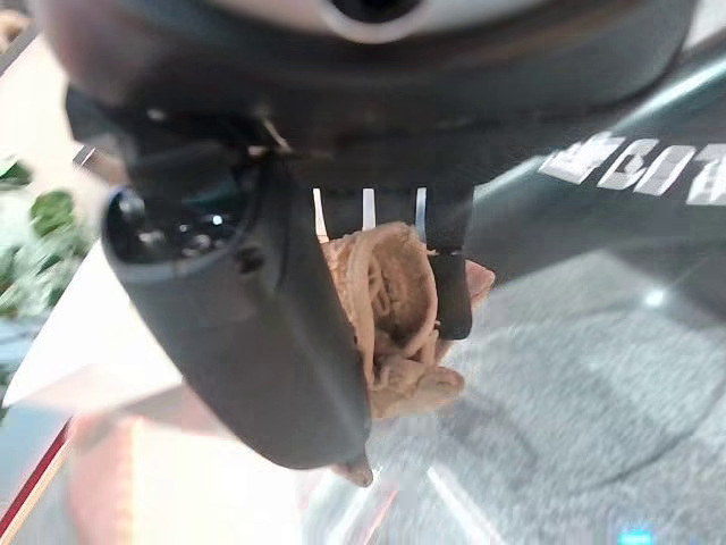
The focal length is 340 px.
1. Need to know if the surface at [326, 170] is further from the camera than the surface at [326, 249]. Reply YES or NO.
NO
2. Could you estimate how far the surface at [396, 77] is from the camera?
The camera sees the surface at [396, 77] at a depth of 45 mm.
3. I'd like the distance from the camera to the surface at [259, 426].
Along the camera's viewing axis, the surface at [259, 426] is 76 mm out.
